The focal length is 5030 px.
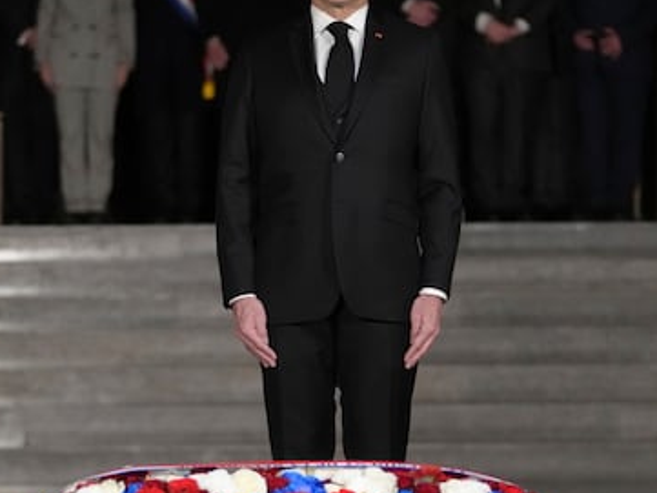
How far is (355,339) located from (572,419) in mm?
11105

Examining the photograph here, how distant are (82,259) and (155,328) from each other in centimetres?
141

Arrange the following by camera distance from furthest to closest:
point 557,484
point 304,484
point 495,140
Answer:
point 495,140 → point 557,484 → point 304,484

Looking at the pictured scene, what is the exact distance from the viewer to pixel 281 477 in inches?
396

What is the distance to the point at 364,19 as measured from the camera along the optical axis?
11.5 metres

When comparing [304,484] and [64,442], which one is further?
[64,442]

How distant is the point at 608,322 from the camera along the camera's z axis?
24.0m

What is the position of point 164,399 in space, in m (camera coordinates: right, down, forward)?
(-0.74, 0.69, 22.72)

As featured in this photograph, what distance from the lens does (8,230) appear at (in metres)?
25.4

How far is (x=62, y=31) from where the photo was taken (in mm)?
27959

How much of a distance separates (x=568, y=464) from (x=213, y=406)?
1.72m

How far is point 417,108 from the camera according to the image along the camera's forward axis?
11.6 m

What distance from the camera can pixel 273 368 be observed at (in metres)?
11.4

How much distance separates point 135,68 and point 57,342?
5195 millimetres

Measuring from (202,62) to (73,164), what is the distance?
984 millimetres

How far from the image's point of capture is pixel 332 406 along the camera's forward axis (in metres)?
11.4

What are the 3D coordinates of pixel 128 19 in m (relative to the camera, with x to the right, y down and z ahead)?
(-1.12, -1.27, 28.08)

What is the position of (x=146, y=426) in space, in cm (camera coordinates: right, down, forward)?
(-81, 80, 2230)

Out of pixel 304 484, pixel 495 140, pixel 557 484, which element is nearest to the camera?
pixel 304 484

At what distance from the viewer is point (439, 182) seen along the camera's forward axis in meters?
11.6

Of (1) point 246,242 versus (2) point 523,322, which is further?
(2) point 523,322

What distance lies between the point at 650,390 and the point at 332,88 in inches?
454

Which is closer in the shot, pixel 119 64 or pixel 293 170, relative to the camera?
pixel 293 170
